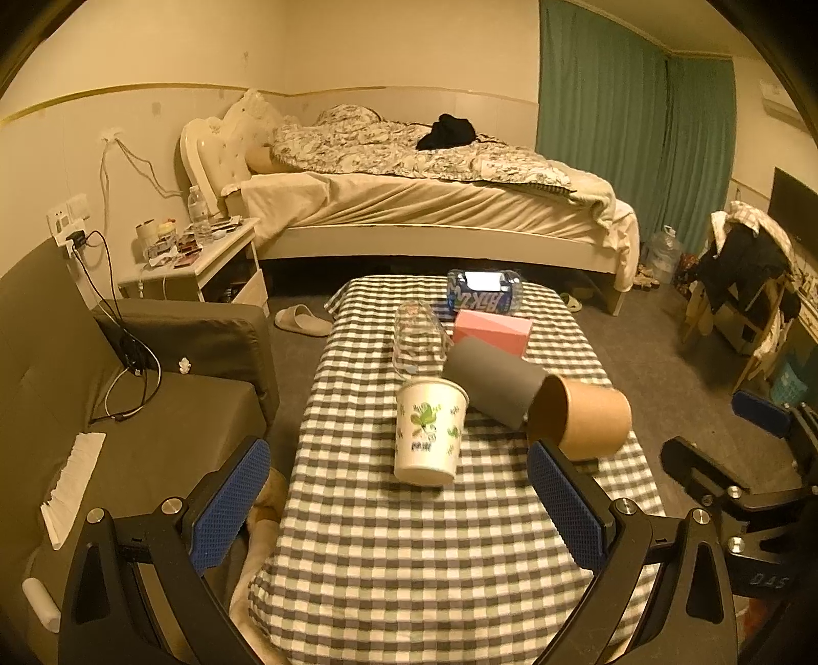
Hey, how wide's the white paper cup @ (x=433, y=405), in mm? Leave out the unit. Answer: 58
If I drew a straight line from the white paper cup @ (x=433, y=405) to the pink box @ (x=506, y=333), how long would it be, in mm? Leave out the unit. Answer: 153
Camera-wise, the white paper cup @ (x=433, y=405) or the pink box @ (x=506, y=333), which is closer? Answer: white paper cup
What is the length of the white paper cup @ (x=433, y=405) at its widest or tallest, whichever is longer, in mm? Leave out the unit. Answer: 98
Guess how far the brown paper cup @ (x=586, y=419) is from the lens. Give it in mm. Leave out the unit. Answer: 240
